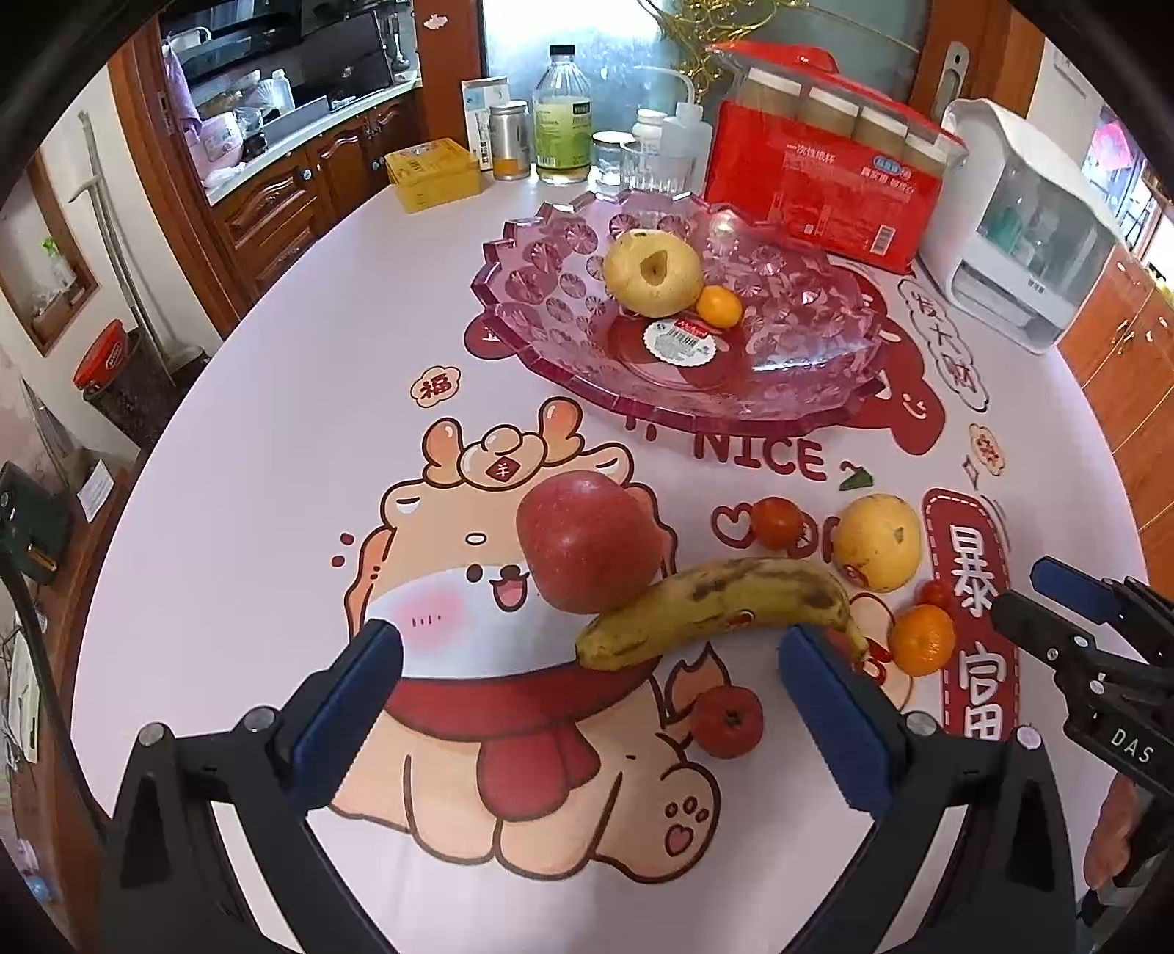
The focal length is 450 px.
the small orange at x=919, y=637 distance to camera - 7.2 inches.
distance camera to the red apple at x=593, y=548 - 6.9 inches.
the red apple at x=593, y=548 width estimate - 2.2 inches.
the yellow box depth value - 16.5 inches.
